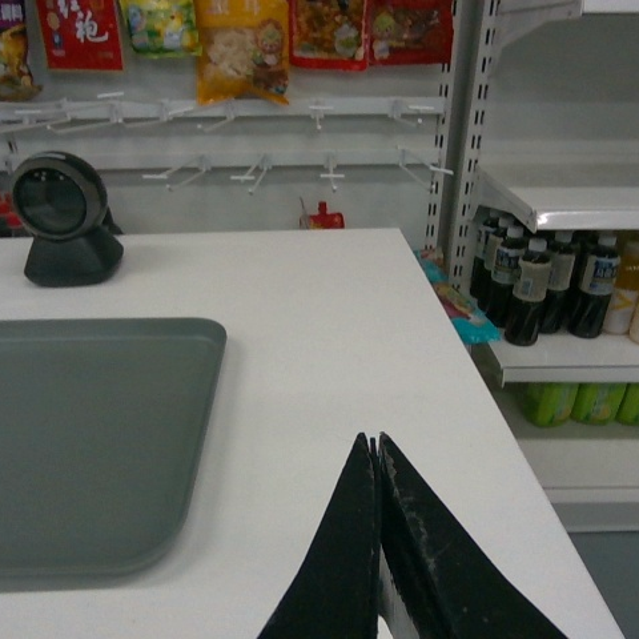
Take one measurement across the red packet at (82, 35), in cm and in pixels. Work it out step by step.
Physical size: about 14.0 cm
Endpoints: (43, 35), (119, 35)
Size in the image = 119 - 43 = 76 px
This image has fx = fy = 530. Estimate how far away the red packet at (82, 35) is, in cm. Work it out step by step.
Depth = focal length * physical size / size in the image = 530 * 14.0 / 76 = 97.6 cm
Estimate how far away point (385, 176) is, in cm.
115.1
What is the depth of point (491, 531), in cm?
30.4
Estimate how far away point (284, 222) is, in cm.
119.2
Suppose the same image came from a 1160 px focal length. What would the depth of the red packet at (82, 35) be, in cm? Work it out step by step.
Depth = focal length * physical size / size in the image = 1160 * 14.0 / 76 = 213.7 cm
